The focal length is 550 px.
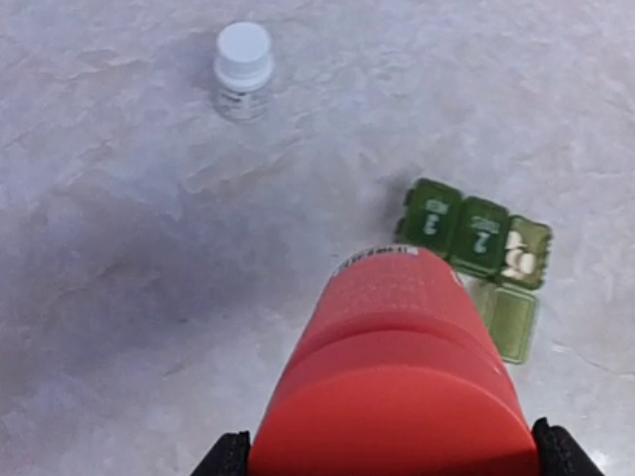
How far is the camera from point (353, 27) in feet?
1.193

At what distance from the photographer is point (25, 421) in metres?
0.254

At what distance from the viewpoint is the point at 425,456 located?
0.269 feet

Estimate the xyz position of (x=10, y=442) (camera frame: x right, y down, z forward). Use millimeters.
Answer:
(-166, 111, 248)

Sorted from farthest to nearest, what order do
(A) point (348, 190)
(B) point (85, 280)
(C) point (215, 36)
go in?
(C) point (215, 36) → (A) point (348, 190) → (B) point (85, 280)

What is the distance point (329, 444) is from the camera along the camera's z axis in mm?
84

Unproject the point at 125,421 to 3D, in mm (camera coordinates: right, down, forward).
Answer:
(-100, 95, 262)

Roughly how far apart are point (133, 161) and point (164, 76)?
6.3cm

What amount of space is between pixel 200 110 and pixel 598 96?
0.962ft

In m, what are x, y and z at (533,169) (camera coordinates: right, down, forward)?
(0.143, -0.044, 0.340)

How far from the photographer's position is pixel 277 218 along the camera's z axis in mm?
309

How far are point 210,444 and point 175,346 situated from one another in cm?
5.3

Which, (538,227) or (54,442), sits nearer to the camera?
(54,442)

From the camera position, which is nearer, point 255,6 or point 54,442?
point 54,442

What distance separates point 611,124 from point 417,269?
0.308 meters

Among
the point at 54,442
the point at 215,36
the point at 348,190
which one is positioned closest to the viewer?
the point at 54,442

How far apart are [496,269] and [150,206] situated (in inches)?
7.73

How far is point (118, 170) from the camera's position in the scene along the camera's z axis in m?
0.308

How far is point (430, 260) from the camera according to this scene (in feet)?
0.513

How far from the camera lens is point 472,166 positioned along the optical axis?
0.335 m

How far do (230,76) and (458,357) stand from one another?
23.8 centimetres

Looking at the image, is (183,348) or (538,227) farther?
(538,227)

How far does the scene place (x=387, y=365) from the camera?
0.082 m
